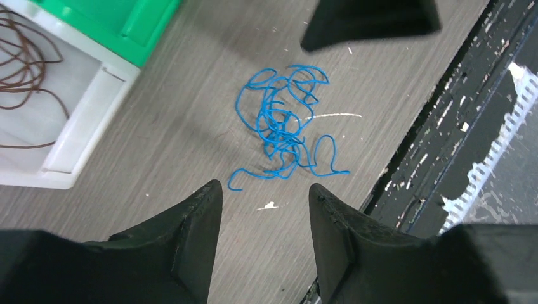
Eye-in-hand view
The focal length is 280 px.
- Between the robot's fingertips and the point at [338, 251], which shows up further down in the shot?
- The point at [338, 251] is further down in the shot.
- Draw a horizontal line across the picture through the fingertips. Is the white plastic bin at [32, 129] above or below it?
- The white plastic bin at [32, 129] appears above the fingertips in the picture.
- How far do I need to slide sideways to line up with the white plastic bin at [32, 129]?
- For the white plastic bin at [32, 129]: 0.208 m left.
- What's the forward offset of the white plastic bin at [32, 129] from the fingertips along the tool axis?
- Roughly 0.090 m ahead of the tips.
